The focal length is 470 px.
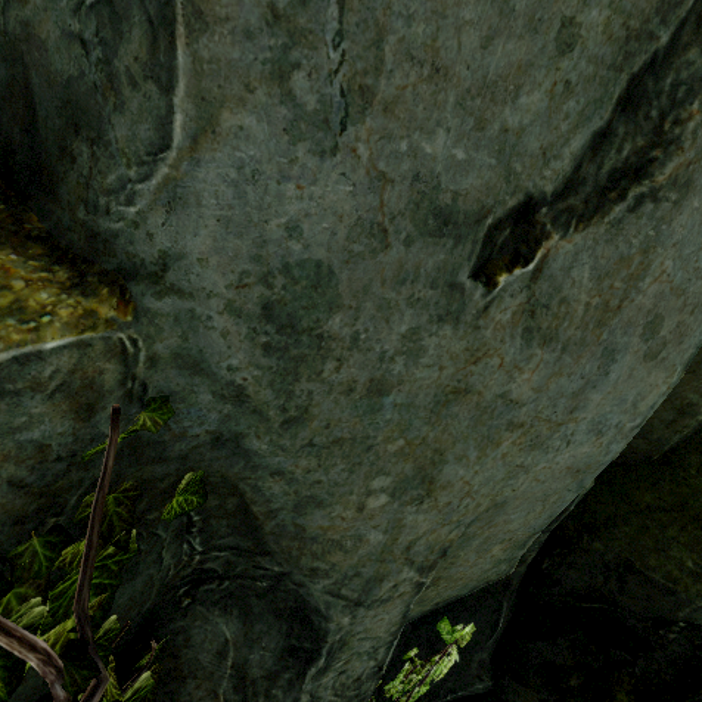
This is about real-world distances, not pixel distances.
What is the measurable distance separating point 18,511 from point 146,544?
641mm

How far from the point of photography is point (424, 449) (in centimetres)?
180

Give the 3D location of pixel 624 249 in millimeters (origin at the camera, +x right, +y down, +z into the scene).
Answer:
(948, -349, 1657)

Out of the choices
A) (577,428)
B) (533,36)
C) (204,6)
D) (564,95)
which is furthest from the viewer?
(577,428)

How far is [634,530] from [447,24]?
3528 millimetres

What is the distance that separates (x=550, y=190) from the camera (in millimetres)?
1542

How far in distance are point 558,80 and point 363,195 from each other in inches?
25.2

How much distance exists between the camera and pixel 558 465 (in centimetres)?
218

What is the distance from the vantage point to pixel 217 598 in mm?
2314

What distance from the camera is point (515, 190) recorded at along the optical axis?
1.48 metres

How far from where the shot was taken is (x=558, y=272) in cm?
163

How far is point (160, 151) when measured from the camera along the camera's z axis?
1.09 metres

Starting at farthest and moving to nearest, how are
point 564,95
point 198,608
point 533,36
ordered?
point 198,608
point 564,95
point 533,36

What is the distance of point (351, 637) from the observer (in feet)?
7.64

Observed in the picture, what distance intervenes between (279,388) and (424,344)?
0.50 meters

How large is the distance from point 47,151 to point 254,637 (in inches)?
90.7

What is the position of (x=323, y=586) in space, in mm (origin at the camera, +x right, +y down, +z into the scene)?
(-122, 1056, 2111)

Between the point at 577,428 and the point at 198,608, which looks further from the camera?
the point at 198,608

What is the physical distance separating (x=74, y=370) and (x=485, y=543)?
220cm

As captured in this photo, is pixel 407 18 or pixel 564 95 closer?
pixel 407 18

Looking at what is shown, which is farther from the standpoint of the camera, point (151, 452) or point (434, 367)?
point (434, 367)

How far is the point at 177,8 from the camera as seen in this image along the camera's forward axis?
3.13 feet

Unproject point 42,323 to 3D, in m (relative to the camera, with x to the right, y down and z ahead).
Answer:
(-0.71, -0.06, 1.08)
